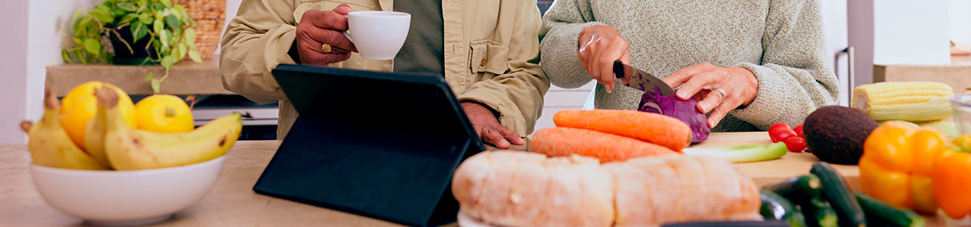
Bigger in real life: the bunch of carrots @ (612, 134) or the corn on the cob @ (904, 100)? the bunch of carrots
Find the true width of the corn on the cob @ (904, 100). 0.06 m
Which one is farther, camera-wise: the bunch of bananas @ (123, 140) or the corn on the cob @ (904, 100)? the corn on the cob
